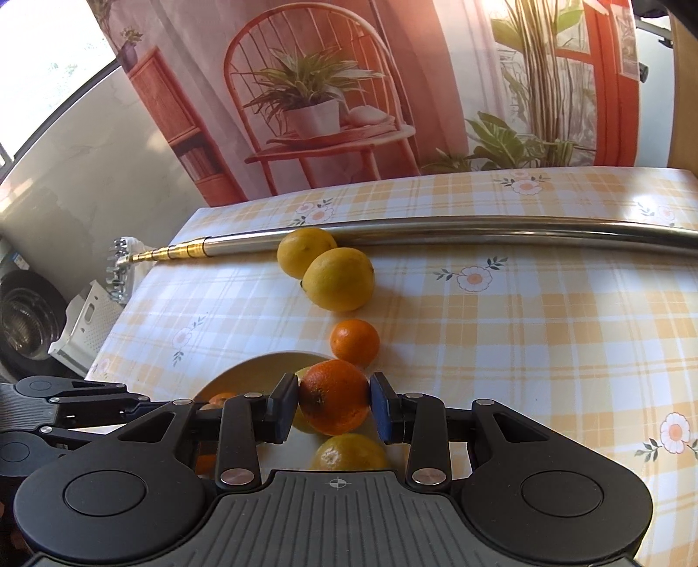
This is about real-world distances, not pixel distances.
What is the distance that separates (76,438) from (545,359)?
295 mm

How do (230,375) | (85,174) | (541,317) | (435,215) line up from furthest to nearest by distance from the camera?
(85,174)
(435,215)
(230,375)
(541,317)

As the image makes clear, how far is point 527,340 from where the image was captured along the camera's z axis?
0.21 m

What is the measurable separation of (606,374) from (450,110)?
1.909 ft

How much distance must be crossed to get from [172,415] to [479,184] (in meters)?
0.40

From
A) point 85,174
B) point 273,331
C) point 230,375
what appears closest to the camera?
point 230,375

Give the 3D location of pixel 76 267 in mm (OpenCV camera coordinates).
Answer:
(-1153, -165, 1109)

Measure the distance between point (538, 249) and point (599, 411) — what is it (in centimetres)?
16.1

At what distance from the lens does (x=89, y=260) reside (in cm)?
112.3

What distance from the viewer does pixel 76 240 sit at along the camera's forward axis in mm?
1056

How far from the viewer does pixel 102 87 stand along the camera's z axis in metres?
0.77

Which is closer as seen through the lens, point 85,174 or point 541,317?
point 541,317

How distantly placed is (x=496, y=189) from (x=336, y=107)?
0.46 m

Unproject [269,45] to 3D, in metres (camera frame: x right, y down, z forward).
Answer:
(-0.140, -0.558, 0.528)

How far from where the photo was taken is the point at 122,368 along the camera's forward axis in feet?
1.21

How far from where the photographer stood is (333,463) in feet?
0.54

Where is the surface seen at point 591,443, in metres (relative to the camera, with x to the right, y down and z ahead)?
(0.166, 0.090, 0.147)

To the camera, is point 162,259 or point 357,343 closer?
point 357,343

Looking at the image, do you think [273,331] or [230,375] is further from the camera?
[273,331]

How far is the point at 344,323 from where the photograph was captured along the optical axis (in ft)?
0.81

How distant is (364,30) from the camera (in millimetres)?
457

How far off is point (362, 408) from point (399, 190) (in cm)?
33.4

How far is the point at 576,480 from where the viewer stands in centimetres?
4.5
